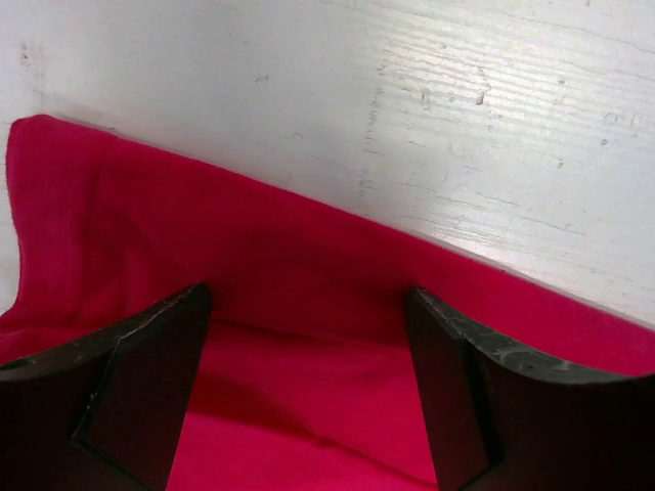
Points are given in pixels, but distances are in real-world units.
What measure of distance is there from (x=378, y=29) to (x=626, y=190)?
3.88 inches

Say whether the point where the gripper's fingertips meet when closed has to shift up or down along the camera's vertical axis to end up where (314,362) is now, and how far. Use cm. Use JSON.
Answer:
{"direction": "down", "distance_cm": 2.7}

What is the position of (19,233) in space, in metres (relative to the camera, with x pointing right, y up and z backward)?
(-0.106, 0.006, -0.140)

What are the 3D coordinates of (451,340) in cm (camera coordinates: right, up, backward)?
(3.2, -2.2, -9.6)

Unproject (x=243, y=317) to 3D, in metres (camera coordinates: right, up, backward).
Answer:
(-0.029, -0.026, -0.151)

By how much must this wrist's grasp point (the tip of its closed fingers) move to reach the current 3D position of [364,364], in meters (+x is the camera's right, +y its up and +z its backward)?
(0.023, -0.028, -0.005)

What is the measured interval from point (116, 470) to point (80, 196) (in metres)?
0.09

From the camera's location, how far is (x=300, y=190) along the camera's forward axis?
0.14m

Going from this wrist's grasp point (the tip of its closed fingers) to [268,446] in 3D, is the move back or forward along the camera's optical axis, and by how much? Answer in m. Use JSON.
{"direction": "forward", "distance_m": 0.019}

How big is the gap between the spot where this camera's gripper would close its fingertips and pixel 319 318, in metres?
0.01

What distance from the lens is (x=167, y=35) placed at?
0.12 meters

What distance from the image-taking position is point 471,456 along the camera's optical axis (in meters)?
0.09

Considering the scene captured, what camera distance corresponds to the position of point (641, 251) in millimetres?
142

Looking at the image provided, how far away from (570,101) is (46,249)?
182 mm

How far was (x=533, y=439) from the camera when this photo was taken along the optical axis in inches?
2.39

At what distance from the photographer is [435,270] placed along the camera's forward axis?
14.4 centimetres

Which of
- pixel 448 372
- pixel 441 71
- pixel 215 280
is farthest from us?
pixel 215 280

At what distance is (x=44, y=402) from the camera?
6.4 cm

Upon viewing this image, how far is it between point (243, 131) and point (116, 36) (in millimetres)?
46

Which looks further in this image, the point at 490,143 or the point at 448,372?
the point at 490,143

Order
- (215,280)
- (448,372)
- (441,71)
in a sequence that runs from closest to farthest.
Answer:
1. (448,372)
2. (441,71)
3. (215,280)

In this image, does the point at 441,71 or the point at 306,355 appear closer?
the point at 441,71

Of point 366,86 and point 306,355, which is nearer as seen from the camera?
point 366,86

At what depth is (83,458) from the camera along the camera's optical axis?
0.07 meters

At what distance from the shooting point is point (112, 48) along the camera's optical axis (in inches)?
4.81

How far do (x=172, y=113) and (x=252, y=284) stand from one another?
0.208 ft

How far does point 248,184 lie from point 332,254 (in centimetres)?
3.7
